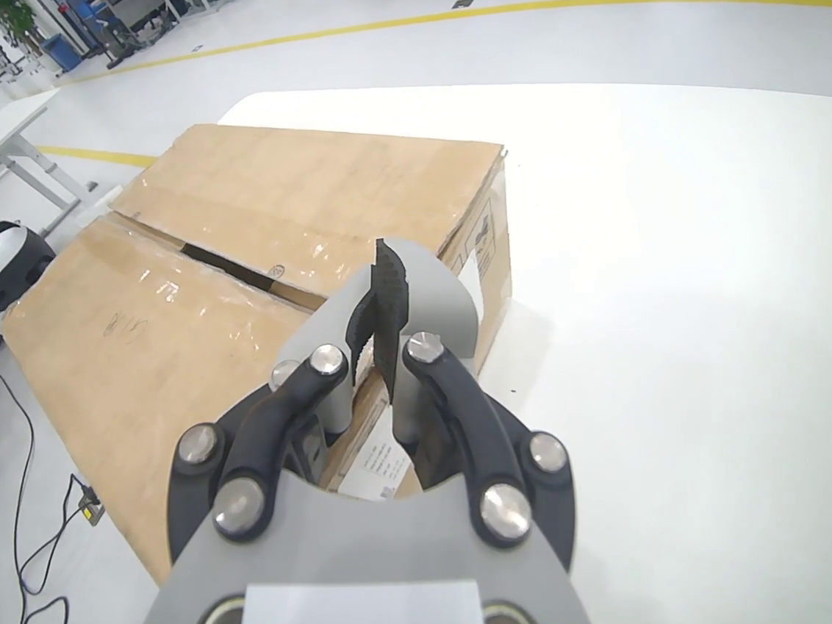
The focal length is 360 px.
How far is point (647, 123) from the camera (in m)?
0.37
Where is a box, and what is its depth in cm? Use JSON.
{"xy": [167, 312], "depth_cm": 19.9}
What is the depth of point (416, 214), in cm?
17.8
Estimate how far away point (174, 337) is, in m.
0.19
